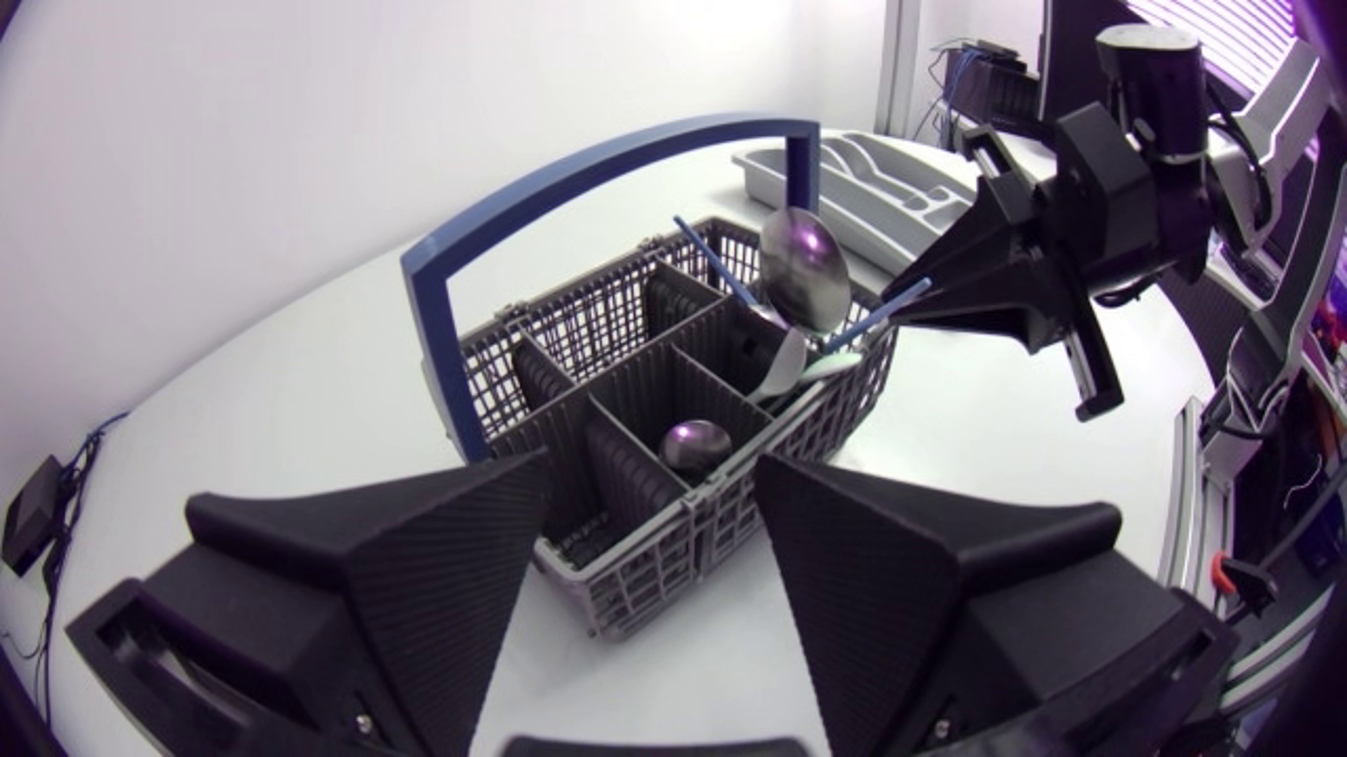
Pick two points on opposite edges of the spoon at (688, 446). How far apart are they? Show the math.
Actual span ≈ 2.7 cm
Edges: (661, 446), (731, 446)
Span in the image = 731 − 661 = 70 px
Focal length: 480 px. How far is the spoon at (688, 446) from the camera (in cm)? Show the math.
Depth = focal length × actual span / span in the image = 480 × 2.7 / 70 = 18.5 cm
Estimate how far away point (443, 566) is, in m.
0.064
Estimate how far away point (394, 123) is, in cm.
51.0
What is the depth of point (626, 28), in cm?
64.5
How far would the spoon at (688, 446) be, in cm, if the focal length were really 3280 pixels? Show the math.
Depth = focal length × actual span / span in the image = 3280 × 2.7 / 70 = 126.5 cm
